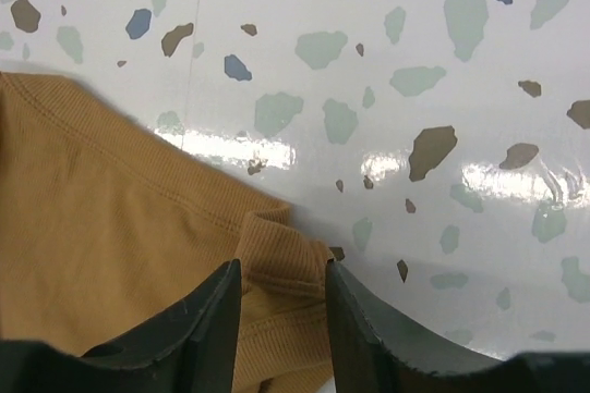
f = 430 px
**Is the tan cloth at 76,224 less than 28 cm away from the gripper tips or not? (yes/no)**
yes

